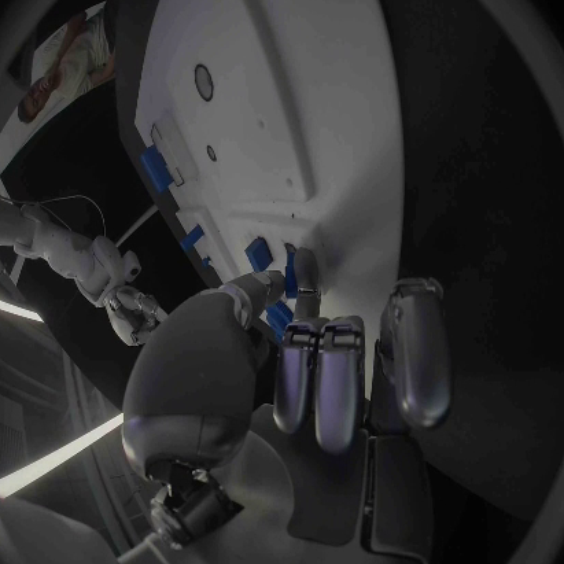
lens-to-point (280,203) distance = 13.6 centimeters
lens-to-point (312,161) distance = 9.8 centimeters
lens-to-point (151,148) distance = 21.5 centimeters
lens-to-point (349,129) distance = 7.4 centimeters
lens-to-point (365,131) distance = 7.0 centimeters
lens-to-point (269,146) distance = 9.9 centimeters
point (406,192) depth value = 7.4 centimeters
